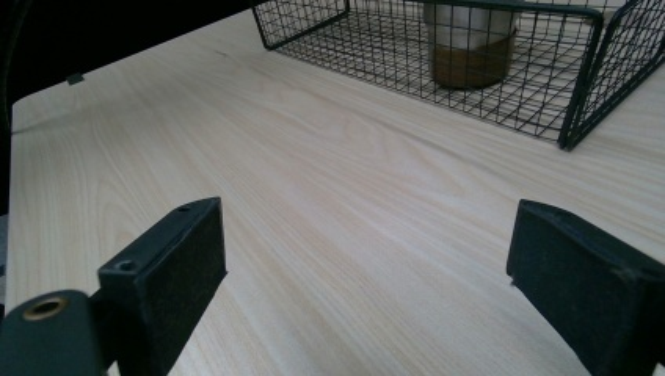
The distance between the camera and the point at (130, 58) comes out to 55.2 cm.
The camera sees the point at (320, 102) at a depth of 31.0 cm.
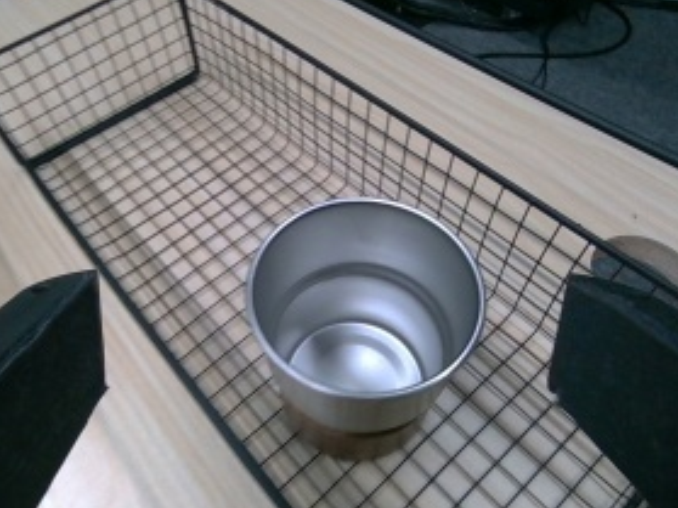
The distance between the camera and the point at (411, 178) comes out to 32.8 cm.
The camera sees the point at (76, 176) at a depth of 32.6 cm.
